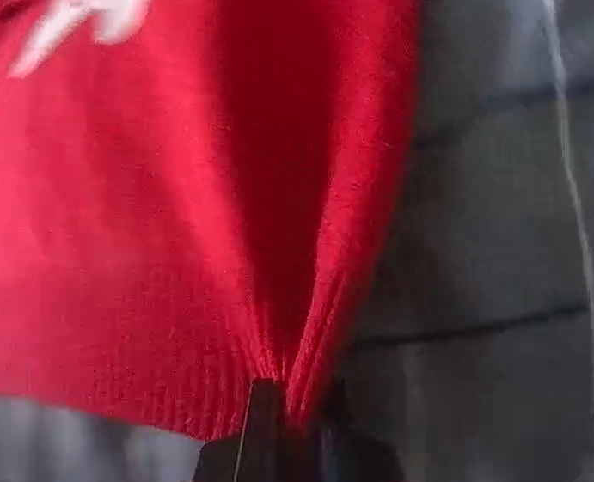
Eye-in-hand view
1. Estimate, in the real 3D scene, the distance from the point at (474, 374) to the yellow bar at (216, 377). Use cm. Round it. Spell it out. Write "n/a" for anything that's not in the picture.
n/a
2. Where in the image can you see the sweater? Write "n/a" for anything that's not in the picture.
(158, 151)
